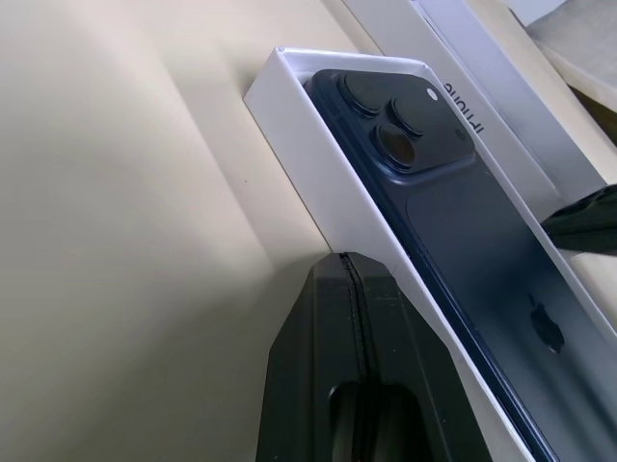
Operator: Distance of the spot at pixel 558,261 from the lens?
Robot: Approximately 14.3 cm
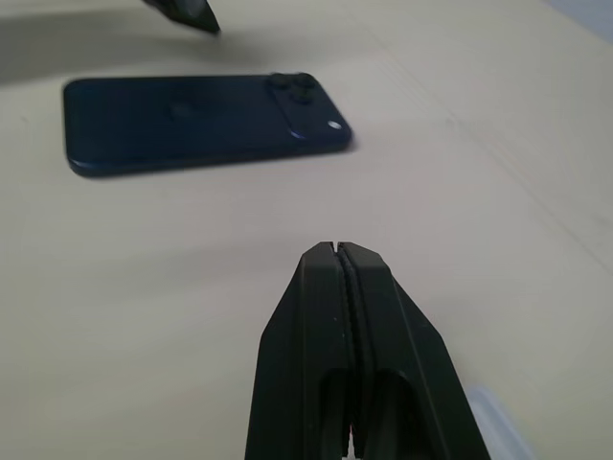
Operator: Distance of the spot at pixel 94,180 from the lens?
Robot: Approximately 19.2 cm
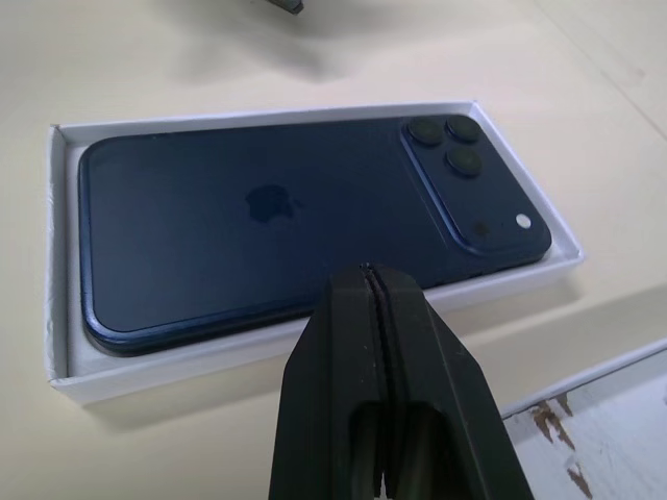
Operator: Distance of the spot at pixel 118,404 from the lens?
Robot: Approximately 11.9 cm
